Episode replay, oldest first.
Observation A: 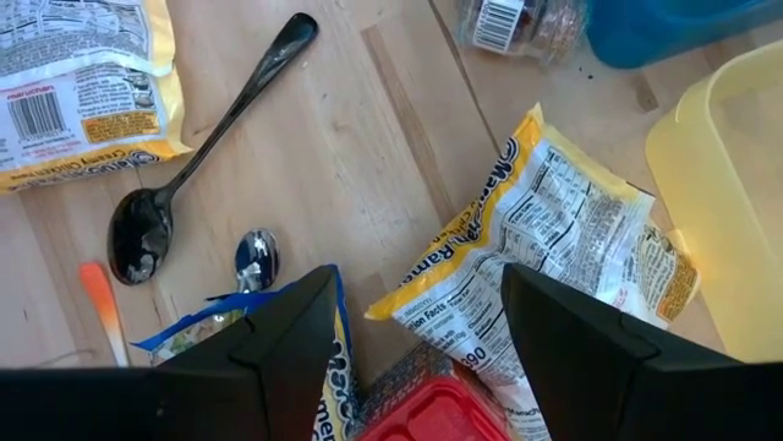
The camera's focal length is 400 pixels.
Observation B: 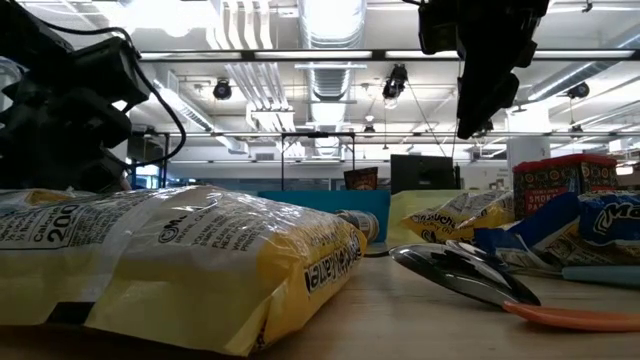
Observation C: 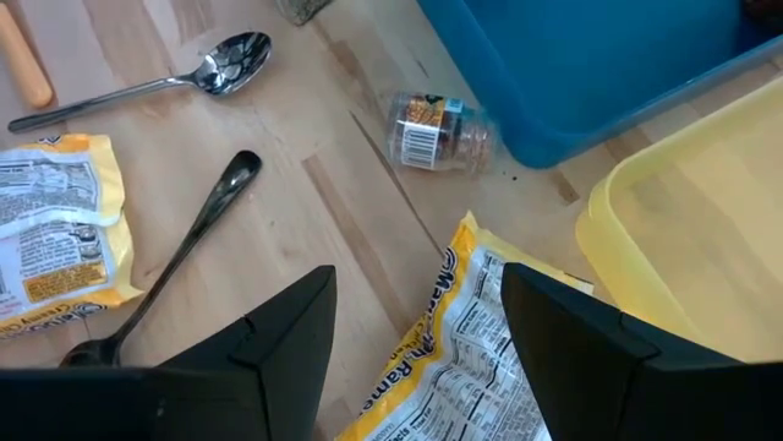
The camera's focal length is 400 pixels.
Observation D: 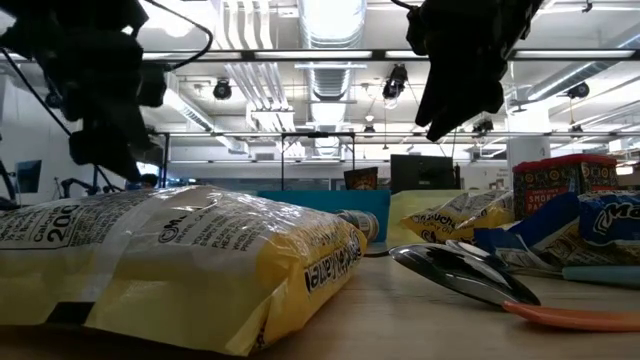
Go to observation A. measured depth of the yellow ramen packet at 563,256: 16.6cm
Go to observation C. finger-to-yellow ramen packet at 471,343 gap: 7.8cm
